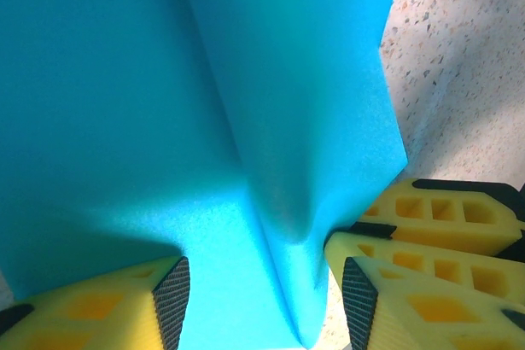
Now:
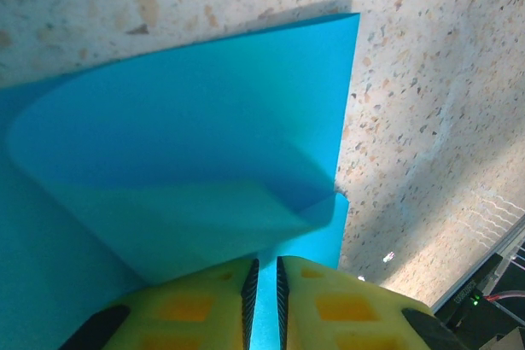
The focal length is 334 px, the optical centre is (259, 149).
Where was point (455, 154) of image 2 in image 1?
[447, 117]
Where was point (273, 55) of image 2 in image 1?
out of view
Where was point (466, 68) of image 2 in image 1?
[467, 22]
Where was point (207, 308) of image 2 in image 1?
on the gripper
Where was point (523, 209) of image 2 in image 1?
hidden
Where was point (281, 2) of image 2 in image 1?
out of view
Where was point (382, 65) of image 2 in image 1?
out of view
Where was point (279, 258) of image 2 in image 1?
on the gripper
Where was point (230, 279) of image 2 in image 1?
on the gripper
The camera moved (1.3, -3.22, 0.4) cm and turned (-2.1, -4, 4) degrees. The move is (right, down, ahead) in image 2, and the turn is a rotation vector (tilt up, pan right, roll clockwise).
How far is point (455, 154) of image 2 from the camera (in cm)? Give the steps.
Same point in image 1: (447, 117)
Lens distortion: small
Corrected for the turn = (447, 117) rotated by (2.1, 4, -4) degrees = (477, 88)
Shift in y = 88 − 154 = -66 px
Pixels from centre = 88 − 149 = -61 px
Depth = (focal length × move down − pixels from centre × move ahead) ÷ shift = (334 × (-3.22) − (-61) × 0.4) ÷ (-66) = (-1075.48 − (-24.4)) ÷ (-66) = -1051.08 ÷ (-66) = 15.9 cm
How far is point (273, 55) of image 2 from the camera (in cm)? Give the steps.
Same point in image 1: out of view, so can't triangulate
Depth ≈ 6.2 cm
